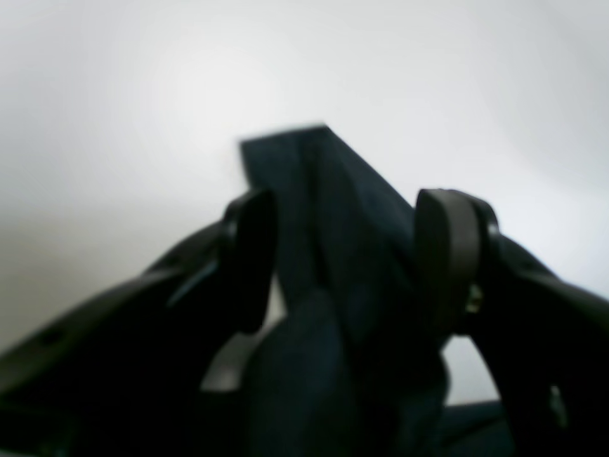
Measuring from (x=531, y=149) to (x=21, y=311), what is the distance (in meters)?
0.222

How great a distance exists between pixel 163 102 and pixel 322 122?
58mm

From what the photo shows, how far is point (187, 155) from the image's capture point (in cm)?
12.7

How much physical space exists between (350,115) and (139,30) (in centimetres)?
8.2

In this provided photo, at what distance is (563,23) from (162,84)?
23.2cm

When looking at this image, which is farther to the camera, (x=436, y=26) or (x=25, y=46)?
(x=436, y=26)

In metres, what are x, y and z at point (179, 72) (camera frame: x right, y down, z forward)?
(-0.044, -0.056, 0.131)

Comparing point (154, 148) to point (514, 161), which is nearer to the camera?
point (154, 148)

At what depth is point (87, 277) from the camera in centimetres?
11.4

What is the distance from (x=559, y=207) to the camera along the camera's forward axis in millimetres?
170

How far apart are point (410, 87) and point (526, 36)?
0.093 m

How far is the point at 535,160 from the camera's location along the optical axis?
17.0 cm

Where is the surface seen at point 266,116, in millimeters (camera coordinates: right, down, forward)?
(-14, -43, 136)

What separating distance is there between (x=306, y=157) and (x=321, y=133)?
1.5cm

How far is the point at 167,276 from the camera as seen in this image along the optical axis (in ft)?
0.245

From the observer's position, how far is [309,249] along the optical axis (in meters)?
0.127

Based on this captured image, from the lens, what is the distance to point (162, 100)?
12.8cm

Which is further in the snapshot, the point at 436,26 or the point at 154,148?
the point at 436,26

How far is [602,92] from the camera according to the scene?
0.195 metres

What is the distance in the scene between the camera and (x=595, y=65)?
19.7 cm

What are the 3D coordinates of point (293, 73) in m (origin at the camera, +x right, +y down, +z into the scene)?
(-0.004, -0.063, 0.142)
